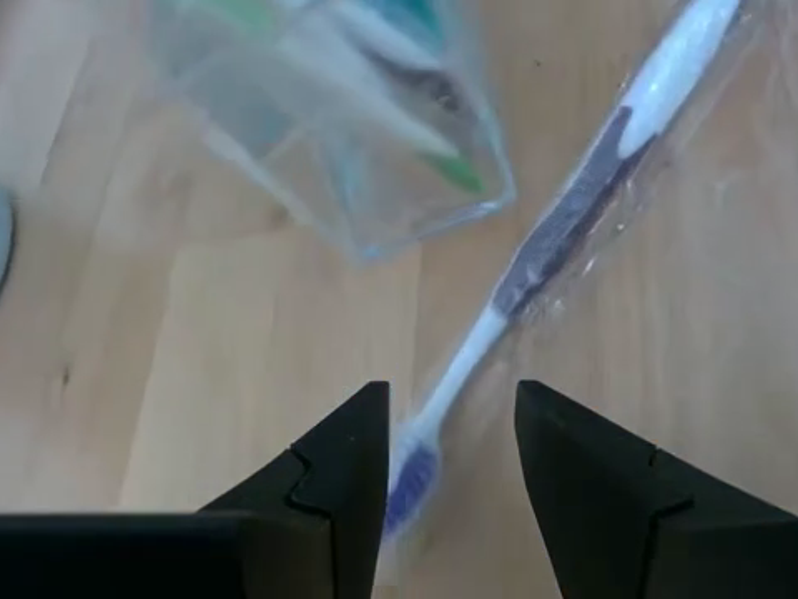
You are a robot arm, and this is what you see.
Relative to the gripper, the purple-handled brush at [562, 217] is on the right.
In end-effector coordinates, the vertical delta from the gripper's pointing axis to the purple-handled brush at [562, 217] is 28 mm up.
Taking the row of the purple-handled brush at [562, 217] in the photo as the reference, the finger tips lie below it.
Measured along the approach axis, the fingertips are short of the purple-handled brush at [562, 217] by 47 mm.
